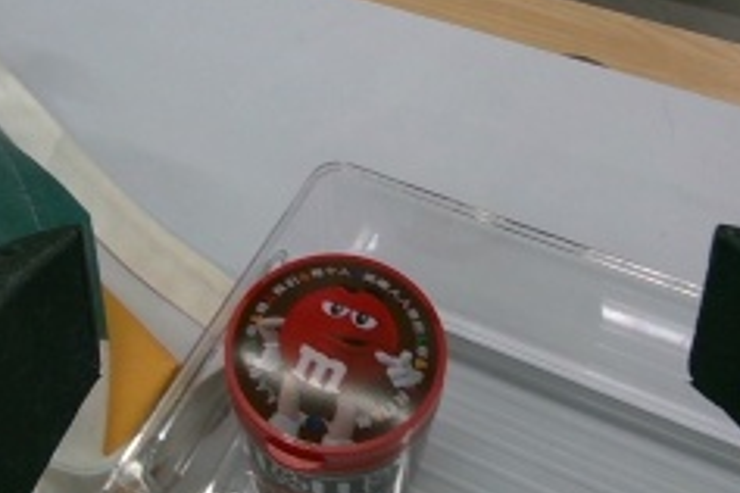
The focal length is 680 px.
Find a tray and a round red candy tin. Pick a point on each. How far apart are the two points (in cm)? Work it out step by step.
Tray: at (591, 482), depth ≈ 24.8 cm
Round red candy tin: at (335, 335), depth ≈ 19.5 cm
Offset in the image plane ≈ 11.4 cm
Depth offset = 24.8 - 19.5 = 5.3 cm
Total distance = √(offset in the image plane² + depth offset²) = √(11.4² + 5.3²) = 12.6 cm
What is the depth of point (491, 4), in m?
0.472
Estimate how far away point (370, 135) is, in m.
0.361
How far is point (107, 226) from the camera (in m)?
0.318
